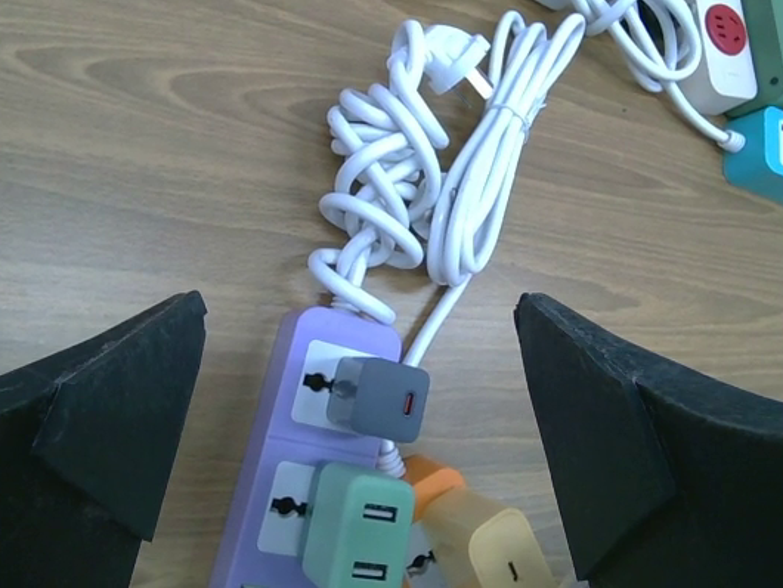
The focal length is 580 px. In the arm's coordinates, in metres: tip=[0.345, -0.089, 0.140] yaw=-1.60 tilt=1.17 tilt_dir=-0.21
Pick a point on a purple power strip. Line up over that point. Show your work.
Purple power strip: pixel (259, 547)
Where the gripper would land: (270, 339)
Gap right in the picture ≈ -0.005 m
Gap up in the picture ≈ -0.080 m
Picture right, in the arm's axes = (cos(yaw), sin(yaw)) = (cos(-1.60), sin(-1.60)) = (-0.029, -1.000)
Picture up, in the arm's axes = (-sin(yaw), cos(yaw)) = (1.000, -0.029)
Move = gap right × picture right + gap up × picture up = -0.005 × (-0.029, -1.000) + (-0.080) × (1.000, -0.029) = (-0.080, 0.007) m
Target = tip + move = (0.345, -0.089) + (-0.080, 0.007) = (0.265, -0.082) m
Distance to move = √((-0.080)² + 0.007²) = 0.080 m
Already lined up (within 0.02 m)? 0.080 ≥ 0.02, so no
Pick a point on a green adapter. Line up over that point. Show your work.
Green adapter: pixel (361, 507)
Where the gripper would land: (270, 339)
Gap right in the picture ≈ 0.021 m
Gap up in the picture ≈ -0.060 m
Picture right, in the arm's axes = (cos(yaw), sin(yaw)) = (cos(-1.60), sin(-1.60)) = (-0.029, -1.000)
Picture up, in the arm's axes = (-sin(yaw), cos(yaw)) = (1.000, -0.029)
Move = gap right × picture right + gap up × picture up = 0.021 × (-0.029, -1.000) + (-0.060) × (1.000, -0.029) = (-0.061, -0.019) m
Target = tip + move = (0.345, -0.089) + (-0.061, -0.019) = (0.284, -0.108) m
Distance to move = √((-0.061)² + (-0.019)²) = 0.064 m
Already lined up (within 0.02 m)? 0.064 ≥ 0.02, so no
